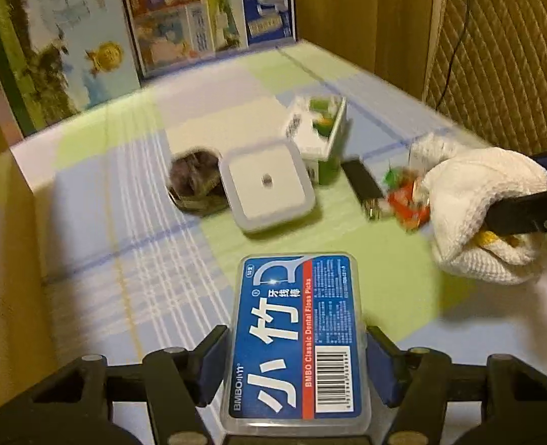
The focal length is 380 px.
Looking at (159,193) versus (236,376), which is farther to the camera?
(159,193)

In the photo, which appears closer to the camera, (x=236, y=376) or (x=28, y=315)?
(x=236, y=376)

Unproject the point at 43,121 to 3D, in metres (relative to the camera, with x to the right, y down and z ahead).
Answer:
(-0.351, -0.156, 0.483)

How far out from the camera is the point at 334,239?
0.28m

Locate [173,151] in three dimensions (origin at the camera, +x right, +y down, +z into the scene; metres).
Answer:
(-0.109, -0.077, 0.397)

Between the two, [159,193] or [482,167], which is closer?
[482,167]

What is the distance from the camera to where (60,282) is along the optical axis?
0.28 m

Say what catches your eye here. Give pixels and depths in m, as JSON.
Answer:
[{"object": "floss box", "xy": [298, 341], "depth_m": 0.131}]

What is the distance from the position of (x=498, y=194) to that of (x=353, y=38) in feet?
2.52

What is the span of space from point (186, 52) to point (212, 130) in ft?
0.78

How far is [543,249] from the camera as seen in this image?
150 millimetres

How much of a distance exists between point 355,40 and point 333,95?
0.44 meters

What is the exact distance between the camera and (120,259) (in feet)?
0.95

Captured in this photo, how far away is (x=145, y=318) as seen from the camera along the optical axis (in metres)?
0.25

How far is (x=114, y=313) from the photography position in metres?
0.25

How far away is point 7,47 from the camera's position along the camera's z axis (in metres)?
0.39

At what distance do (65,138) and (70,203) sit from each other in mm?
163

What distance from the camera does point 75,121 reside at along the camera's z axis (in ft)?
1.62
